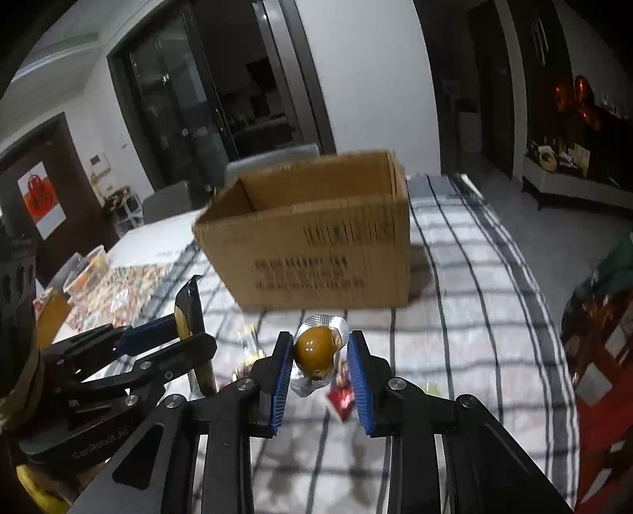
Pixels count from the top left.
Query: Range to point <278, 225>, in inches? Just the number.
Result: 8.8
Query: What depth does the camera see point <370, 442> at, in inches? Just the number.
Result: 7.1
Query: In this image, which is closer: point <179, 329> or point <480, 148>?
Result: point <179, 329>
Query: How much distance lies between point <370, 442> and point <480, 148>, point to point, in inches? Just the number.
Result: 143.8
Query: For this image, is the camera closer to point <281, 463> or not, when compared with point <157, 262>? Return a boolean.
Result: true
Query: Range to point <399, 244>, in inches? Just the number.
Result: 8.5
Query: How far apart, point to point, are point <399, 244> and point <281, 463>, in inches? Just the number.
Result: 9.4
